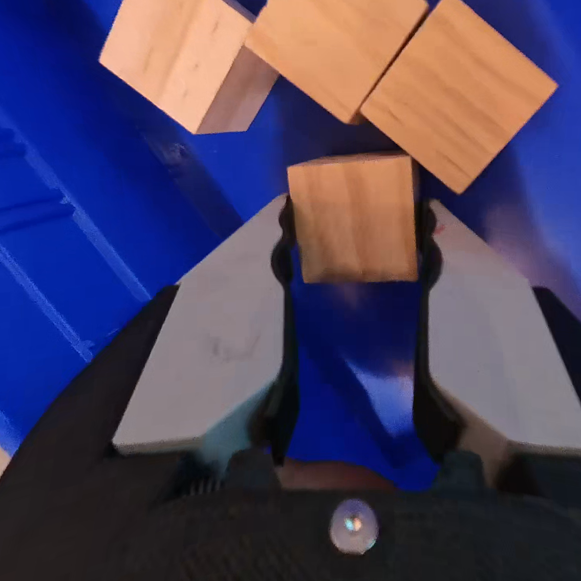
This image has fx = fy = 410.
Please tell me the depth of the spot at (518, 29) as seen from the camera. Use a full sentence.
Along the camera's viewing axis, the spot at (518, 29) is 4.7 in out.
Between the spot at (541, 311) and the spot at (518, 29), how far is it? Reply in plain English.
Straight-line distance, the spot at (518, 29) to the spot at (541, 311): 4.1 in.
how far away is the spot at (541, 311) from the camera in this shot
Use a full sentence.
The spot at (541, 311) is at a depth of 3.2 in.
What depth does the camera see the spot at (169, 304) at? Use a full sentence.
The depth of the spot at (169, 304) is 3.7 in.
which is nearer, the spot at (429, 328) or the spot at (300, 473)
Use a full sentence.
In this photo, of the spot at (429, 328) and the spot at (300, 473), the one closer to the camera is the spot at (429, 328).
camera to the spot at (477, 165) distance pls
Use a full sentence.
The range from the camera to the spot at (477, 165) is 4.2 in.
